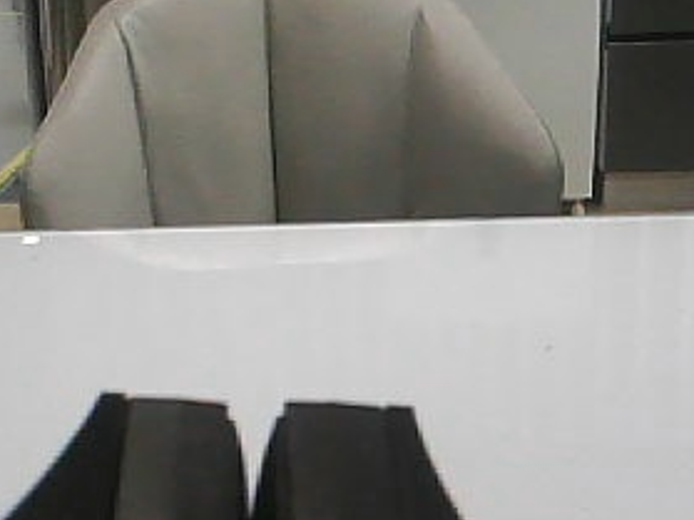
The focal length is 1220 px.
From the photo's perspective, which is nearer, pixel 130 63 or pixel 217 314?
pixel 217 314

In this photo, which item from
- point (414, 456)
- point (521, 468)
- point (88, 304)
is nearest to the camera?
point (414, 456)

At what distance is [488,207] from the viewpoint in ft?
3.658

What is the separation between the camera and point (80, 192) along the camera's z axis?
3.514ft

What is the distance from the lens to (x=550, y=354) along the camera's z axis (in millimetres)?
686

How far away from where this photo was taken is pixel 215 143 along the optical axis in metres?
1.172

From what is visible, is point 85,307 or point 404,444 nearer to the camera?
point 404,444

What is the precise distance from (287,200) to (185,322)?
0.472 m

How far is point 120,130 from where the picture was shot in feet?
3.674

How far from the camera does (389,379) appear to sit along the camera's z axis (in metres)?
0.656

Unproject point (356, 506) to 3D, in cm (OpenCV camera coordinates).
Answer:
(0.1, 2.0, 10.0)

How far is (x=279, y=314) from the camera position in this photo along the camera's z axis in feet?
2.460

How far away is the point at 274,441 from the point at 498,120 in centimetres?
102.2

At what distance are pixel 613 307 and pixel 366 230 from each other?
8.84 inches

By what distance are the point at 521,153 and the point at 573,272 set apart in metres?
0.303

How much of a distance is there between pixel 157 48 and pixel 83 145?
0.134 m

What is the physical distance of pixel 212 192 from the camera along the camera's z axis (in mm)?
1171

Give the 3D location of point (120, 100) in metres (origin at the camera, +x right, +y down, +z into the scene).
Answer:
(-0.212, -0.149, 1.125)

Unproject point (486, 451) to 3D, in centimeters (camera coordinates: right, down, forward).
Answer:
(6.4, 8.8, 57.6)

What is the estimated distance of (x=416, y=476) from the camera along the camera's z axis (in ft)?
0.350

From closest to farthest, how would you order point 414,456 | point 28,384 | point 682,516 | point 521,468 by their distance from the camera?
point 414,456 < point 682,516 < point 521,468 < point 28,384

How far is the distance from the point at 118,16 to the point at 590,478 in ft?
2.491

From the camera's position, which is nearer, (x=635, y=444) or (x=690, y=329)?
(x=635, y=444)
